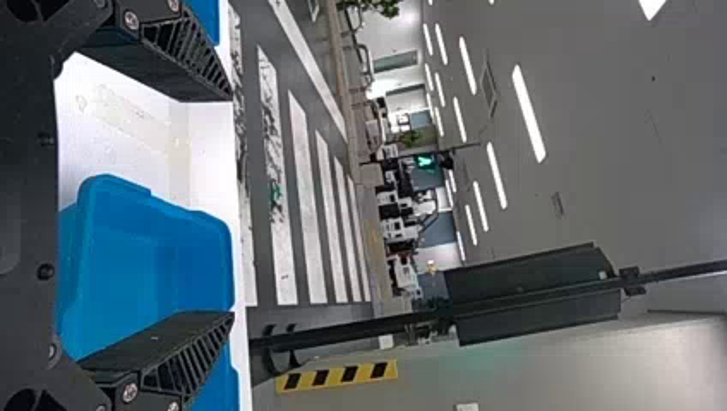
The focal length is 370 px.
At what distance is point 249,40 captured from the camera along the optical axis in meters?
3.081

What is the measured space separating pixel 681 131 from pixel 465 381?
196.8 centimetres

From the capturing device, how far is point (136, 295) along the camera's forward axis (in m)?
0.454

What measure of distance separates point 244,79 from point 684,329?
3275 mm

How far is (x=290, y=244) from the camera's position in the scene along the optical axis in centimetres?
314.8

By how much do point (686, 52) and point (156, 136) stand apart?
8.828ft

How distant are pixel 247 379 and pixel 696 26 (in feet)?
8.812

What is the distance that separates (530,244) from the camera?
5.511m

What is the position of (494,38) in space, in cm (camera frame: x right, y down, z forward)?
(180.3, -238.5, 533.1)

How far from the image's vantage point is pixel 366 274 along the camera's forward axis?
21.318 feet

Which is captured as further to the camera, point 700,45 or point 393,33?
point 393,33

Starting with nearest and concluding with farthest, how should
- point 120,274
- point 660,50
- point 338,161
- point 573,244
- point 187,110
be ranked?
1. point 120,274
2. point 187,110
3. point 660,50
4. point 573,244
5. point 338,161

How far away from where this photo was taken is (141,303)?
0.458 metres

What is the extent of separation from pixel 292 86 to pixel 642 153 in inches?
129.93

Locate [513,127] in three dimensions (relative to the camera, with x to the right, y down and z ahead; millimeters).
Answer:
(2052, -1088, 5286)

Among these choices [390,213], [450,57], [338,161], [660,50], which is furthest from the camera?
[390,213]

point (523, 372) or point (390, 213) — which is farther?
point (390, 213)

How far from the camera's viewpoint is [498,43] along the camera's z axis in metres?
5.252

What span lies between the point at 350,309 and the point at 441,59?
16.674 feet

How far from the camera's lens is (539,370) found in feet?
7.010

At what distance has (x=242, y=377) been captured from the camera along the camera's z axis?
63.5cm

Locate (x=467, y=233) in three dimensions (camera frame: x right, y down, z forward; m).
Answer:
(2.059, 0.632, 7.839)

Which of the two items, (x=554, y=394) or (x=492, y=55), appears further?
(x=492, y=55)
